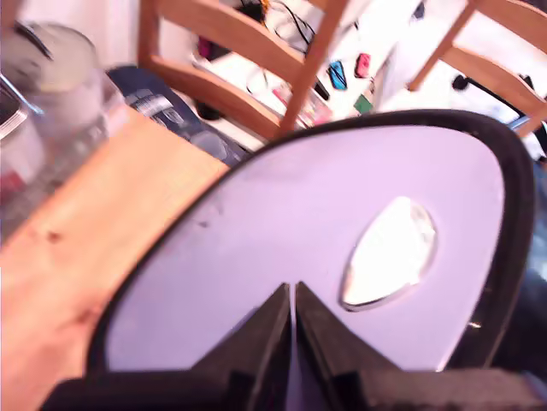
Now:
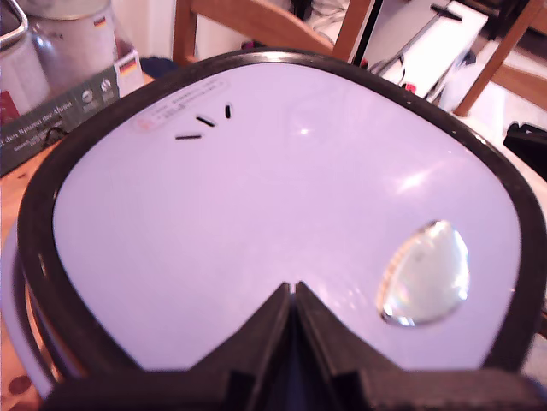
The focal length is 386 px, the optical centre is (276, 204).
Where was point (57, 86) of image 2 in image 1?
[52, 142]
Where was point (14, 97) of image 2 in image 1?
[20, 172]
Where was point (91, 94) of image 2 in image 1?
[85, 146]
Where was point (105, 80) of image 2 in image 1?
[96, 129]
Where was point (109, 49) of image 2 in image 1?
[96, 100]
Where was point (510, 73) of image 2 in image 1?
[460, 54]
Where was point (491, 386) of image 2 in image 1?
on the gripper
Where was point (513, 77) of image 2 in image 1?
[462, 58]
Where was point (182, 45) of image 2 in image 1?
[147, 50]
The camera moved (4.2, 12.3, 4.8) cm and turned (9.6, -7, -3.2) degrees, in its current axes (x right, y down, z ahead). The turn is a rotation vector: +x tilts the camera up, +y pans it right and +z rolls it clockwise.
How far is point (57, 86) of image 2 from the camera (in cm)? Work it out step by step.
Match in image 1: (52, 142)
Lens distortion: small
Corrected for the turn = (52, 142) rotated by (-9.6, 7, 3.2) degrees = (116, 199)
Disparity in y = 199 - 86 = 113 px
Pixels from centre = 199 - 204 = -5 px
Depth = (focal length * move down - pixels from centre * move ahead) / disparity = (386 * 12.3 - (-5) * 4.8) / 113 = (4747.8 - (-24)) / 113 = 4771.8 / 113 = 42.2 cm
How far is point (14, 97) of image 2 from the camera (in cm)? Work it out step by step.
Match in image 1: (20, 172)
Lens distortion: small
Corrected for the turn = (20, 172) rotated by (-9.6, 7, 3.2) degrees = (84, 225)
Disparity in y = 225 - 97 = 128 px
Pixels from centre = 225 - 204 = 21 px
Depth = (focal length * move down - pixels from centre * move ahead) / disparity = (386 * 12.3 - 21 * 4.8) / 128 = (4747.8 - 100.8) / 128 = 4647 / 128 = 36.3 cm
